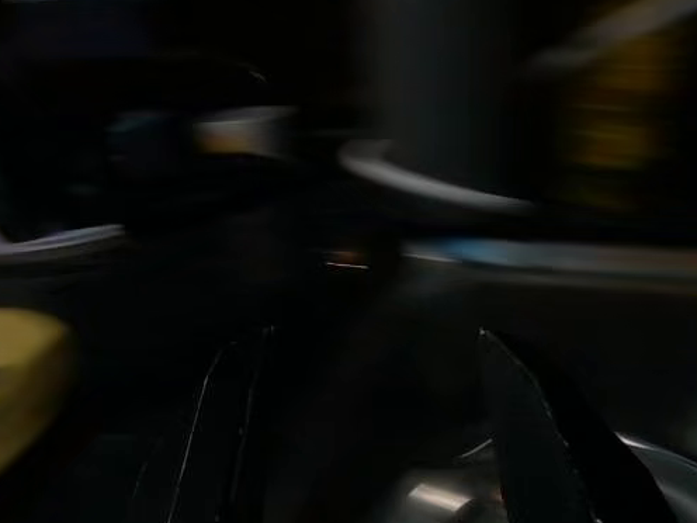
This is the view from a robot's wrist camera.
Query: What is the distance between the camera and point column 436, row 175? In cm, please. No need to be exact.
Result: 44 centimetres
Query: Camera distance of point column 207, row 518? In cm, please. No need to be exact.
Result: 6 centimetres
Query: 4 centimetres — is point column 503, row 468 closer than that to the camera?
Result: no
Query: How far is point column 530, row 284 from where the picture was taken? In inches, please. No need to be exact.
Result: 16 inches
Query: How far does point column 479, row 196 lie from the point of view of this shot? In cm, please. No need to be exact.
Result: 41 centimetres
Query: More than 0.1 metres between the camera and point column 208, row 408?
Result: no
